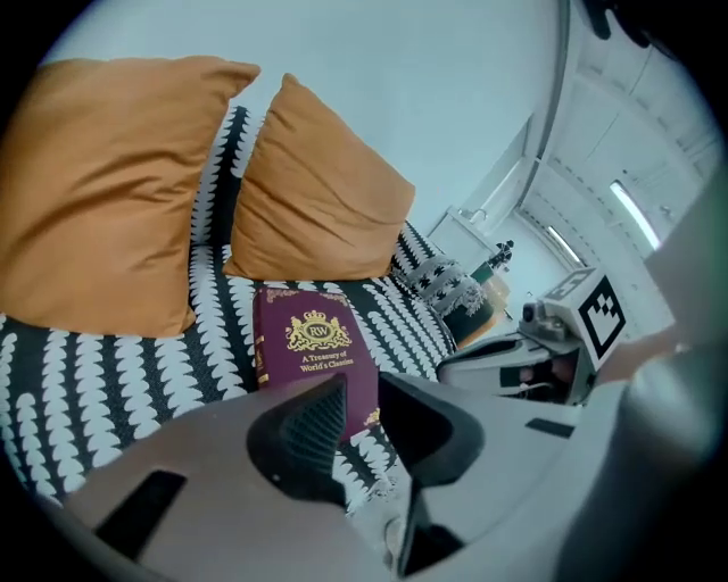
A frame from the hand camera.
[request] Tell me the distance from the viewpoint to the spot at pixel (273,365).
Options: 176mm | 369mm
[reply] 176mm
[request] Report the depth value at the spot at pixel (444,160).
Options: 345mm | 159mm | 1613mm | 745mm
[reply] 745mm
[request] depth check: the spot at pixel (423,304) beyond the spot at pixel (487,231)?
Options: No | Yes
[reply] No
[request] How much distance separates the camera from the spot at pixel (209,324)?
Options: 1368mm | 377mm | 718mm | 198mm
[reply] 198mm
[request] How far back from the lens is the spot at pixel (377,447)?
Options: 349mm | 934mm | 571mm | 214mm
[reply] 214mm
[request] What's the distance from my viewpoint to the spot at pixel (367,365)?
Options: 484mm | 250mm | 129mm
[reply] 250mm
